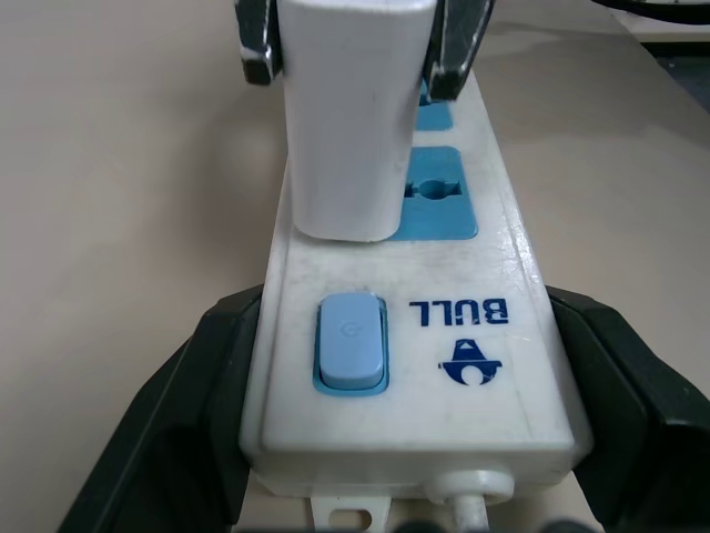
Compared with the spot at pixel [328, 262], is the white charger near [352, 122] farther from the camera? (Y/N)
N
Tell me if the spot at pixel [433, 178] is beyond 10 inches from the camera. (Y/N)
N
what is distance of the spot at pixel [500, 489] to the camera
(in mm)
73
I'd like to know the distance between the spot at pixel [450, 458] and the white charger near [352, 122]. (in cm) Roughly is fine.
6
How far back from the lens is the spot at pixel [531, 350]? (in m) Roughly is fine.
0.08
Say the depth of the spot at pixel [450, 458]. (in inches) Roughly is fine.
3
